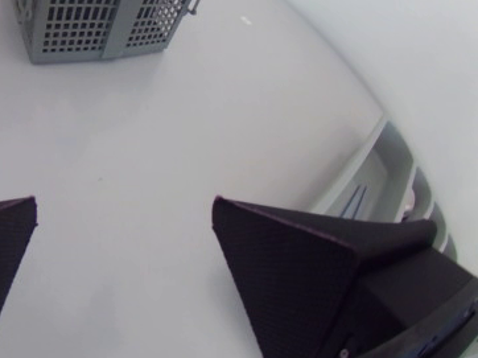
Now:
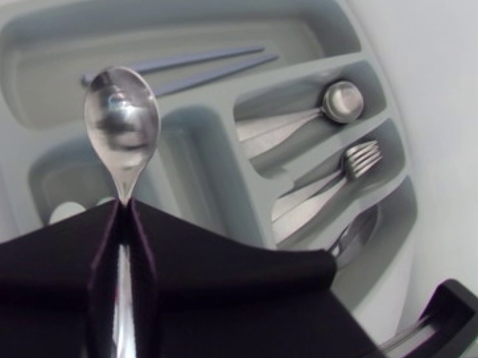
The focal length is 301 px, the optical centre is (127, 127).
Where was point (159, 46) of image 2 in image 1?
hidden
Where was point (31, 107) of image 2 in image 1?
hidden
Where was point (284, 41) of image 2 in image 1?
[365, 170]
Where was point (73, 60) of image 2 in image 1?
hidden
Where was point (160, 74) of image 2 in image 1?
hidden
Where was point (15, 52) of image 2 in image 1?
hidden
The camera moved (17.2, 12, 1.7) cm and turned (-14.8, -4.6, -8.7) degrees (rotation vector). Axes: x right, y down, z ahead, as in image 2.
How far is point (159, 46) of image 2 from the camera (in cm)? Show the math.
In image 1: hidden, so can't triangulate
Depth by eye ≈ 22.3 cm
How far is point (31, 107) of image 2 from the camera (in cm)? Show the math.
In image 1: hidden, so can't triangulate
Depth by eye ≈ 17.8 cm
